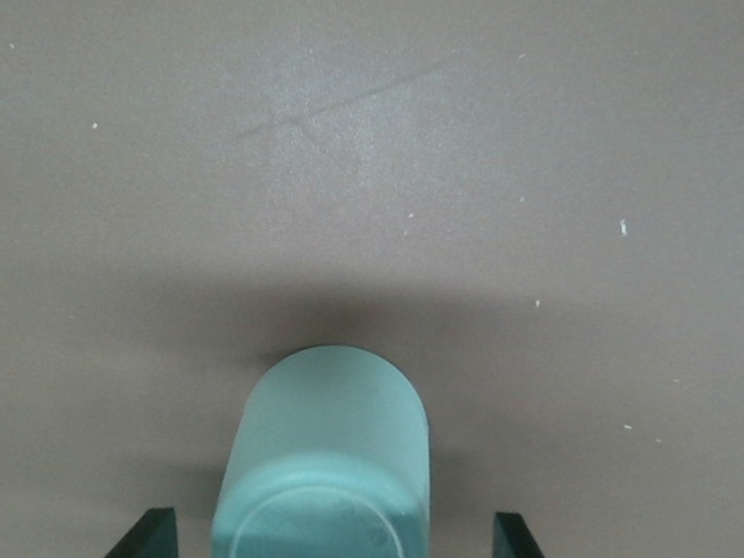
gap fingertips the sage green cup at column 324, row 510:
1.5in.
